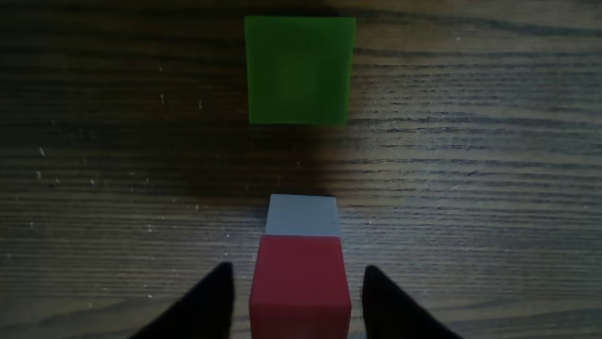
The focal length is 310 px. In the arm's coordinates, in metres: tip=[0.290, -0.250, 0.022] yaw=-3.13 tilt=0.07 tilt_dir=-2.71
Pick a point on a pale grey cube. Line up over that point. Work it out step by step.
Pale grey cube: pixel (302, 216)
Going straight down, the gripper lands at: (295, 221)
Gap right in the picture: about 0.003 m
Gap up in the picture: about 0.012 m
Picture right, in the arm's axes = (cos(yaw), sin(yaw)) = (cos(-3.13), sin(-3.13)) = (-1.000, -0.012)
Picture up, in the arm's axes = (-sin(yaw), cos(yaw)) = (0.012, -1.000)
Move = gap right * picture right + gap up * picture up = 0.003 * (-1.000, -0.012) + 0.012 * (0.012, -1.000) = (-0.003, -0.012) m
Target = tip + move = (0.290, -0.250) + (-0.003, -0.012) = (0.287, -0.262) m
Length of the move = sqrt((-0.003)^2 + (-0.012)^2) = 0.012 m
Lined up to begin with (within 0.02 m)? 0.012 < 0.02, so yes
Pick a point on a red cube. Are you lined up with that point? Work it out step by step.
Red cube: pixel (300, 288)
Going straight down, the gripper lands at: (295, 221)
Gap right in the picture: about 0.001 m
Gap up in the picture: about 0.012 m (measured parallel to the ground, though from here the point appears below the landing spot)
Picture right, in the arm's axes = (cos(yaw), sin(yaw)) = (cos(-3.13), sin(-3.13)) = (-1.000, -0.012)
Picture up, in the arm's axes = (-sin(yaw), cos(yaw)) = (0.012, -1.000)
Move = gap right * picture right + gap up * picture up = 0.001 * (-1.000, -0.012) + 0.012 * (0.012, -1.000) = (-0.001, -0.012) m
Target = tip + move = (0.290, -0.250) + (-0.001, -0.012) = (0.289, -0.262) m
Length of the move = sqrt((-0.001)^2 + (-0.012)^2) = 0.012 m
Lined up (within 0.02 m)? 0.012 < 0.02, so yes
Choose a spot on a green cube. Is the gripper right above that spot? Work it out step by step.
Green cube: pixel (299, 69)
Going straight down, the gripper lands at: (295, 221)
Gap right in the picture: about 0.003 m
Gap up in the picture: about 0.063 m
Picture right, in the arm's axes = (cos(yaw), sin(yaw)) = (cos(-3.13), sin(-3.13)) = (-1.000, -0.012)
Picture up, in the arm's axes = (-sin(yaw), cos(yaw)) = (0.012, -1.000)
Move = gap right * picture right + gap up * picture up = 0.003 * (-1.000, -0.012) + 0.063 * (0.012, -1.000) = (-0.002, -0.063) m
Target = tip + move = (0.290, -0.250) + (-0.002, -0.063) = (0.288, -0.313) m
Length of the move = sqrt((-0.002)^2 + (-0.063)^2) = 0.063 m
Lined up (within 0.02 m)? 0.063 >= 0.02, so no
